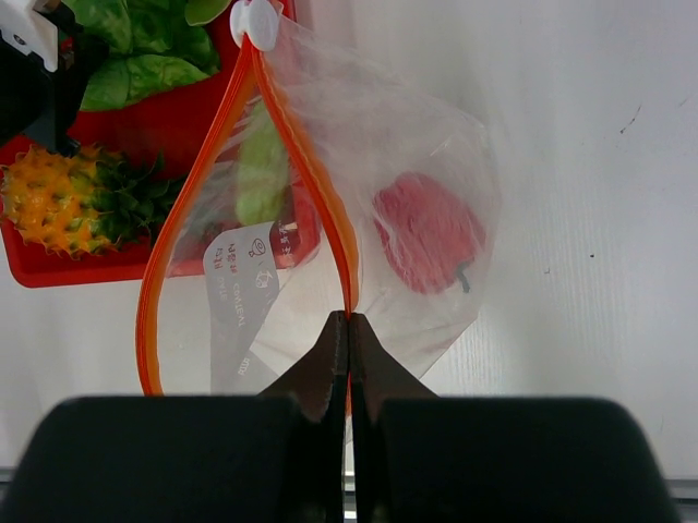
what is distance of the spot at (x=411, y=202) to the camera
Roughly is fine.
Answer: 362 millimetres
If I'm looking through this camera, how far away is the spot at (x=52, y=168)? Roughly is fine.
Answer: 337 millimetres
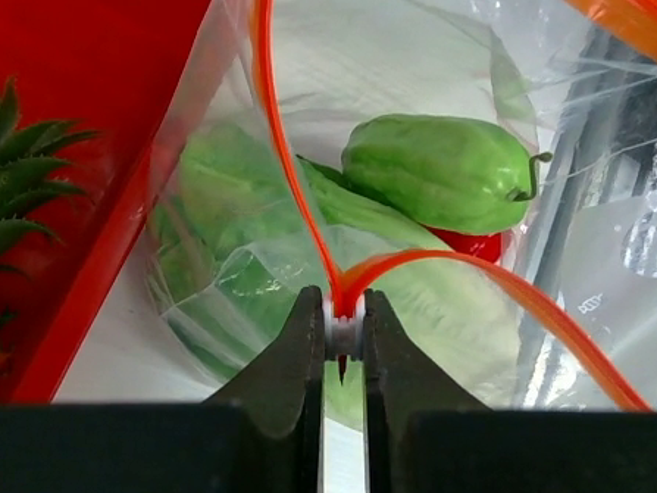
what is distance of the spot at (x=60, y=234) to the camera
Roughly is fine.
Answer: 286 millimetres
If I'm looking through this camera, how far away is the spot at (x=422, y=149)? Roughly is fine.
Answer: 216 millimetres
